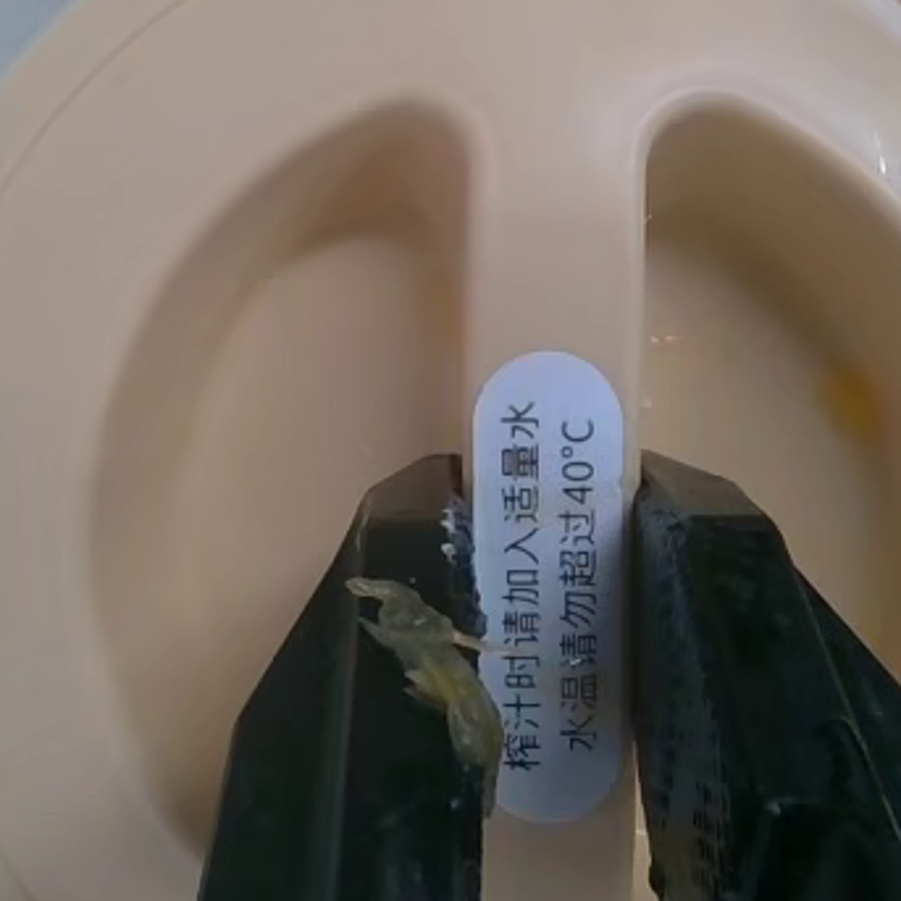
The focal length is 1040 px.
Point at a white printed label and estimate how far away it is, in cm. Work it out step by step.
Pixel: (545, 560)
Edge pixels: (550, 353), (550, 820)
Span in pixels = 820 - 353 = 467 px
Real span ≈ 4.2 cm
Distance = focal length · real span / span in pixels = 1040 · 4.2 / 467 = 9.4 cm
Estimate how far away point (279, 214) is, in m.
0.106
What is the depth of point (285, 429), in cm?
11.3
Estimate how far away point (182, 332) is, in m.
0.105
